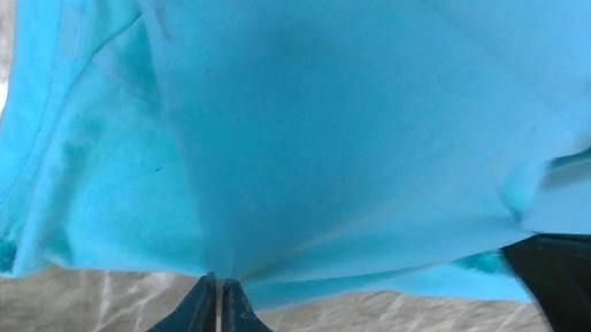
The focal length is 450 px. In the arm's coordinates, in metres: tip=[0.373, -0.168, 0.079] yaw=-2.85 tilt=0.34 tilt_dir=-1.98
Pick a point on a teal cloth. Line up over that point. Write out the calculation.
Teal cloth: at (306, 128)
Where the gripper would land: (195, 196)
Error right in the image ≈ 0.044 m
Error up in the image ≈ 0.032 m
Image right, in the arm's axes = (cos(yaw), sin(yaw)) = (cos(-2.85), sin(-2.85)) = (-0.958, -0.287)
Image up, in the arm's axes = (-sin(yaw), cos(yaw)) = (0.287, -0.958)
Move = error right × image right + error up × image up = 0.044 × (-0.958, -0.287) + 0.032 × (0.287, -0.958) = (-0.033, -0.043) m
Target = tip + move = (0.373, -0.168) + (-0.033, -0.043) = (0.340, -0.211) m
Length of the move = √((-0.033)² + (-0.043)²) = 0.054 m
Lined up to begin with (within 0.02 m)? 0.054 ≥ 0.02, so no
